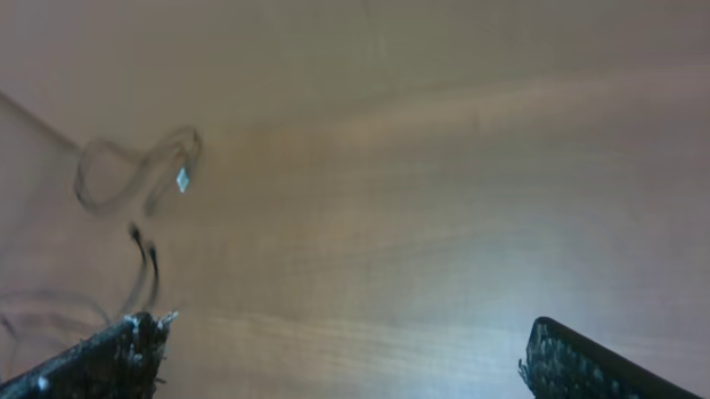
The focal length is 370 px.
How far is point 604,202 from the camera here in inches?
17.17

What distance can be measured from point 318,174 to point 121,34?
399mm

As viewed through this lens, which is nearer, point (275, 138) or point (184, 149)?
point (275, 138)

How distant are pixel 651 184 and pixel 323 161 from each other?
1.457ft

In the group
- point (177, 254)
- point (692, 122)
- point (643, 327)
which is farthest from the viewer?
point (177, 254)

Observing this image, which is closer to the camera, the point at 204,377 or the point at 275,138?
the point at 204,377

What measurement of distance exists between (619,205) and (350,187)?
1.138 feet

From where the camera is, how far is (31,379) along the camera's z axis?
6.0 cm

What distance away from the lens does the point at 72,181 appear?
866 millimetres

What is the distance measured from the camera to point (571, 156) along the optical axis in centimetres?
47.9

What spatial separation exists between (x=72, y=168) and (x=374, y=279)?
2.800ft

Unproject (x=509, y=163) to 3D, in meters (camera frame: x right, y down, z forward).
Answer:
(0.210, -0.049, 0.503)

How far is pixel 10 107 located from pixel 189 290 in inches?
26.52

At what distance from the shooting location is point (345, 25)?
530mm

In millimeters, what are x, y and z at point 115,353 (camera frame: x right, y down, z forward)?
(-51, 33, 77)

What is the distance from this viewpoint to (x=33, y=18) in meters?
0.595

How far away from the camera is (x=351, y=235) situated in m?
0.531

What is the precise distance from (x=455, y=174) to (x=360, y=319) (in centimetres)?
23.7

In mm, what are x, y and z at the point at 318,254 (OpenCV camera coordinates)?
(-53, 80, 533)

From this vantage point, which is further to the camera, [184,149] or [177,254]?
[184,149]

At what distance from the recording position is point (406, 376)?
1.363 feet

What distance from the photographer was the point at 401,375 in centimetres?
41.7

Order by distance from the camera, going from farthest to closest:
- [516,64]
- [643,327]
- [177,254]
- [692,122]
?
[177,254]
[516,64]
[692,122]
[643,327]
